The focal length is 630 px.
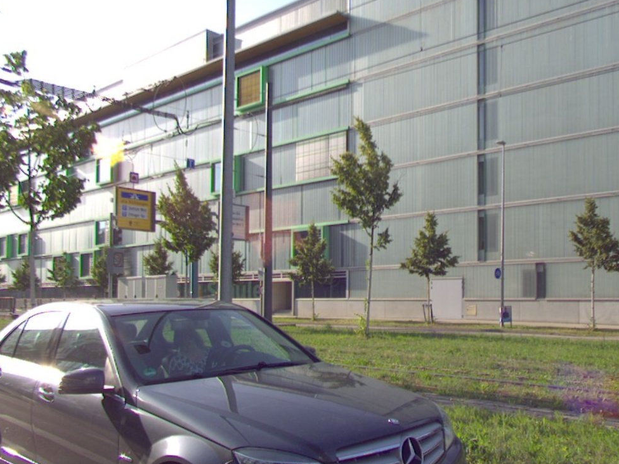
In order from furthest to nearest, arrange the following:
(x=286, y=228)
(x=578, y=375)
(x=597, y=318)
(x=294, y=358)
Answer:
1. (x=286, y=228)
2. (x=597, y=318)
3. (x=578, y=375)
4. (x=294, y=358)

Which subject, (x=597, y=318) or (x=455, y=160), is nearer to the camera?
(x=597, y=318)

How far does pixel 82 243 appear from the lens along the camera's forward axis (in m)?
79.8

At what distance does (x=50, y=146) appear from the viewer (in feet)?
42.1

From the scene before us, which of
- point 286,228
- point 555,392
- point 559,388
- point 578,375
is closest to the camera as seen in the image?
point 555,392

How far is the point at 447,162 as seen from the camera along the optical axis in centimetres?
4368

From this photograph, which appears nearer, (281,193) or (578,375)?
(578,375)

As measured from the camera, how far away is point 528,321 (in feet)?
126

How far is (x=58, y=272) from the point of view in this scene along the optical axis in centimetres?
7147

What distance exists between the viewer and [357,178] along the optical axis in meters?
19.9

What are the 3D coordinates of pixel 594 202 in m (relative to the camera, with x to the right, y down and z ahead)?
(14.24, -1.44, 31.00)

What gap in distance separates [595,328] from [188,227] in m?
20.3

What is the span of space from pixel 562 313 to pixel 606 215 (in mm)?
6097

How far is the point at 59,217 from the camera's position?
42.3ft

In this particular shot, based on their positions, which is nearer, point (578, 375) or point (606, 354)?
point (578, 375)

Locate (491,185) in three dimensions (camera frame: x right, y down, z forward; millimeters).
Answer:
(11896, -2951, 41013)

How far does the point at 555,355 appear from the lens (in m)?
14.4

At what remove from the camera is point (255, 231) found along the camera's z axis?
5725cm

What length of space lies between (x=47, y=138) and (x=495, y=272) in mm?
32233

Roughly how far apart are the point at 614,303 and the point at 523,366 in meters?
25.9

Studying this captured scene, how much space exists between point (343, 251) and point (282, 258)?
23.1 ft

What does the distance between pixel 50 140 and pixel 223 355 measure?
9.60 m

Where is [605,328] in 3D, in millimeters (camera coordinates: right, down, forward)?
(16208, 5134, 33478)
